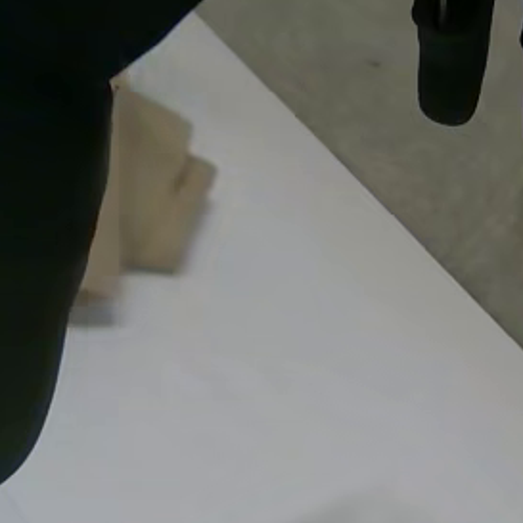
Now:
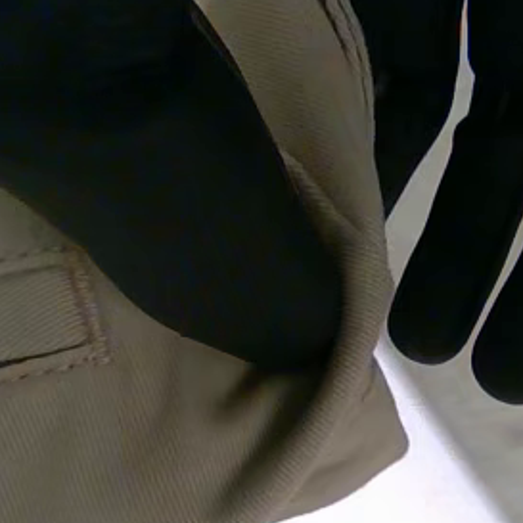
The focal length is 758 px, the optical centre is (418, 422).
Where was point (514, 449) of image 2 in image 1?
out of view
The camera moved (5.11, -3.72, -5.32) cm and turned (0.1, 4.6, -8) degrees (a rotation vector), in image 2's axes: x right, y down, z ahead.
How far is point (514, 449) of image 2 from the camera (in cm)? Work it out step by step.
In image 1: out of view, so can't triangulate
Depth ≈ 78.5 cm
